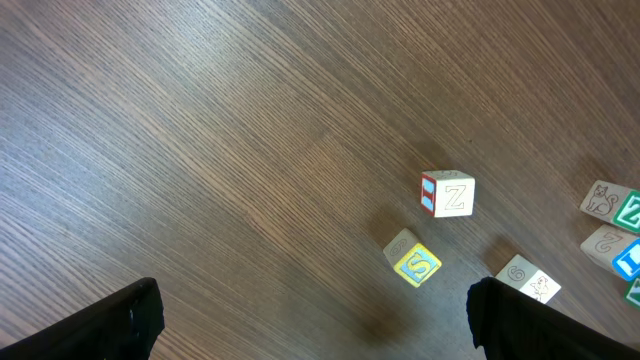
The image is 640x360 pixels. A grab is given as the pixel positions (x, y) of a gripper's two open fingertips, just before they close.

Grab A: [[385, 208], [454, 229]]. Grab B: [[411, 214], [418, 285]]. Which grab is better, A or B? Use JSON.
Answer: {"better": "B", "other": "slips"}

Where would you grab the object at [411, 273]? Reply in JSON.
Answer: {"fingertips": [[375, 229], [430, 280]]}

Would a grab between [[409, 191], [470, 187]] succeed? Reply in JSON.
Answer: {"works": true}

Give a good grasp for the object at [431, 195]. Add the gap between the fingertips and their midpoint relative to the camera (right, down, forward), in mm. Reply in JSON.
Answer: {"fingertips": [[441, 156], [441, 220]], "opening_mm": 55, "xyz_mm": [98, 7, 266]}

